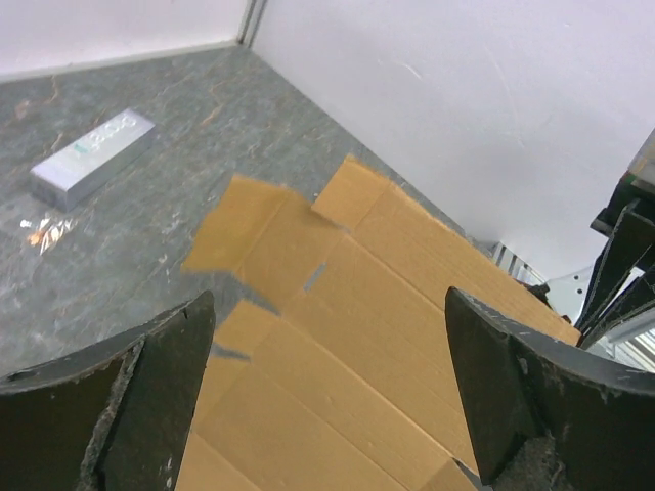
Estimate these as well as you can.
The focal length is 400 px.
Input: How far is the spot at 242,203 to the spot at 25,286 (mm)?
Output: about 272 mm
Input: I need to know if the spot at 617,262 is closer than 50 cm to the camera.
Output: yep
